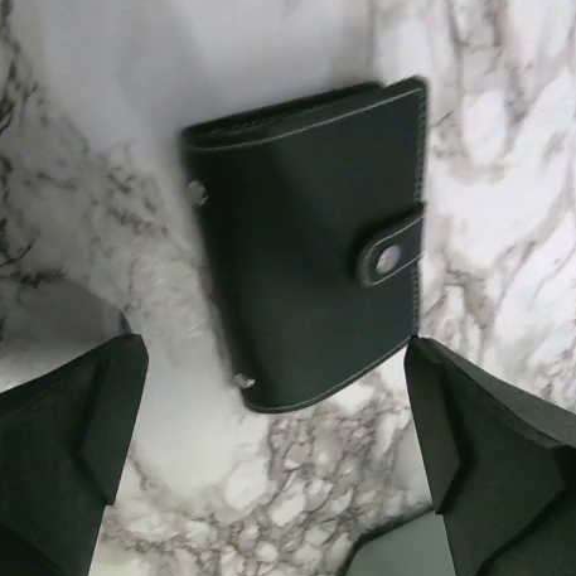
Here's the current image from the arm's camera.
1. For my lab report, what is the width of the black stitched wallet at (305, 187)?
Just about 70 millimetres.
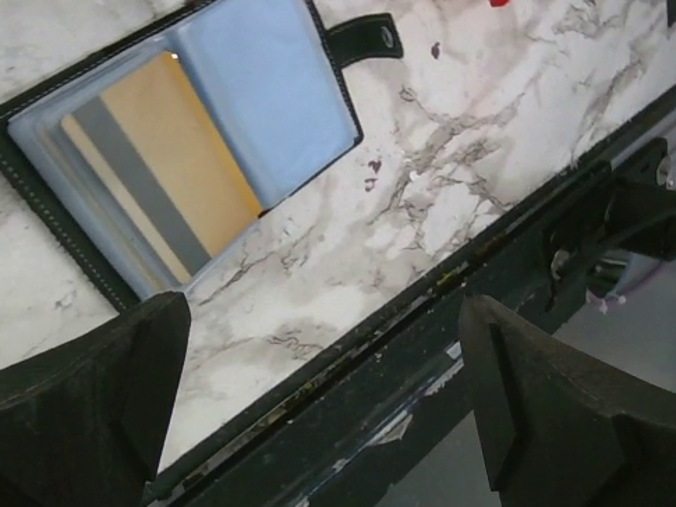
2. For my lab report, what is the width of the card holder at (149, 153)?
Just about 101 millimetres.
